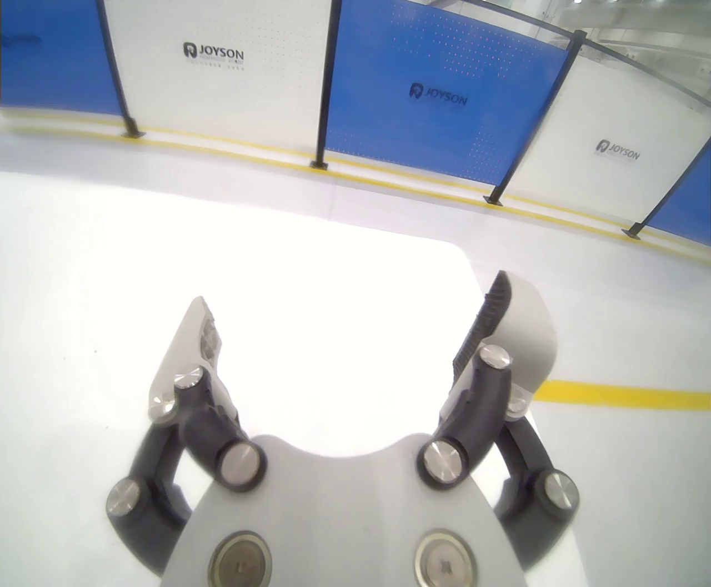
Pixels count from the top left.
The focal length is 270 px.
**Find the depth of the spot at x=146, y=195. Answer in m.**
0.379 meters

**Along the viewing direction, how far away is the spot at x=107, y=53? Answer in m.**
1.575 meters

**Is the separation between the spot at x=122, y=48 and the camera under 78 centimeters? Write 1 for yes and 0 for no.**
0

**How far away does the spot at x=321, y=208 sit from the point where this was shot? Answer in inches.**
67.8 inches

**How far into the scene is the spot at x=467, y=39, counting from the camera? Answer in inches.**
60.0 inches

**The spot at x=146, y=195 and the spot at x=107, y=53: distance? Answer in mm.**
2272 millimeters

